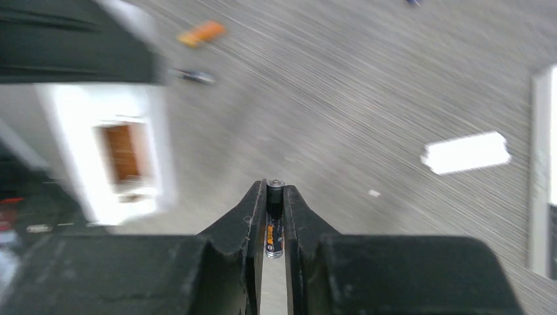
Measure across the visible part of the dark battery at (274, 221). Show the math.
Real size: about 4.2 cm
Edges: (274, 258), (275, 180)
Apparent size = sqrt((275 - 274)^2 + (258 - 180)^2) = 78 px
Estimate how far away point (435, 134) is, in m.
0.239
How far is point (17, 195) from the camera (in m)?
0.326
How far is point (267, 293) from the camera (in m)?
0.258
